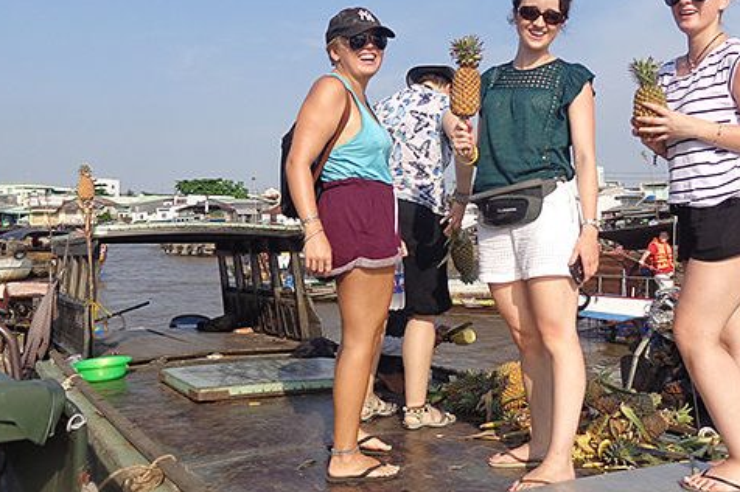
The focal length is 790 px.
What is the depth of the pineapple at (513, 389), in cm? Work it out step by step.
Endpoints: (510, 361), (514, 410)
Physical size: about 30.4 cm
Size in pixels = sqrt((514 - 510)^2 + (410 - 361)^2) = 49 px
Depth = focal length * physical size / size in pixels = 790 * 30.4 / 49 = 490.1 cm
